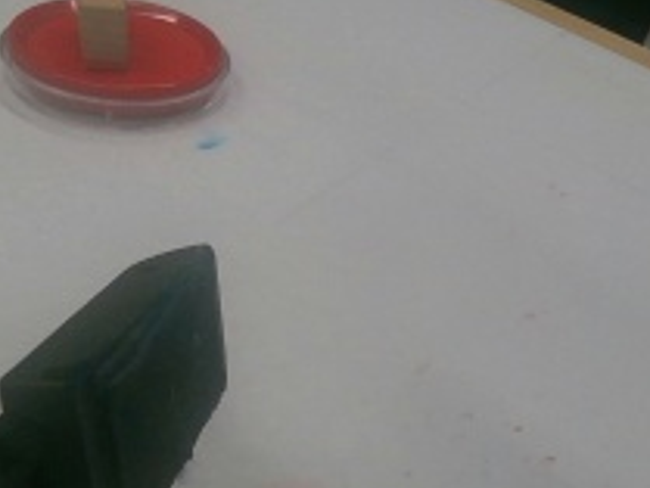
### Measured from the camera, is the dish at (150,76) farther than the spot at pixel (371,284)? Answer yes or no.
yes

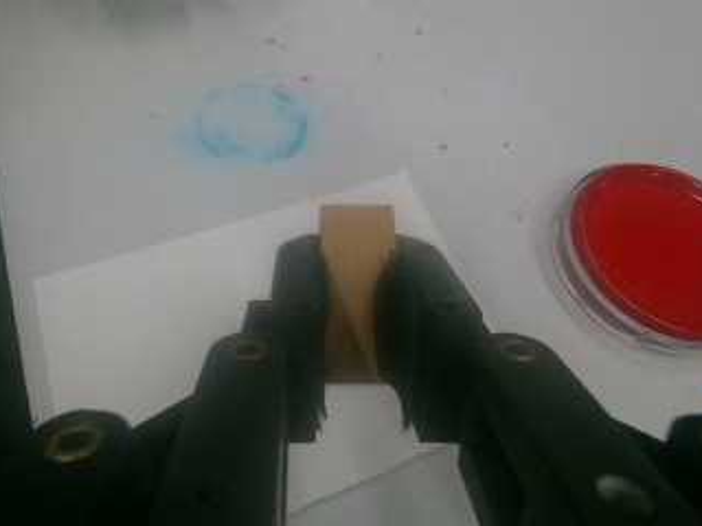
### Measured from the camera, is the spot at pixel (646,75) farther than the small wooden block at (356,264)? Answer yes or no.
yes

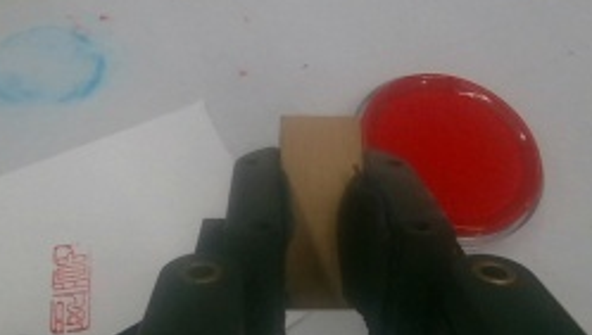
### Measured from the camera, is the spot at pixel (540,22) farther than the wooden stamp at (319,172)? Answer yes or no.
yes

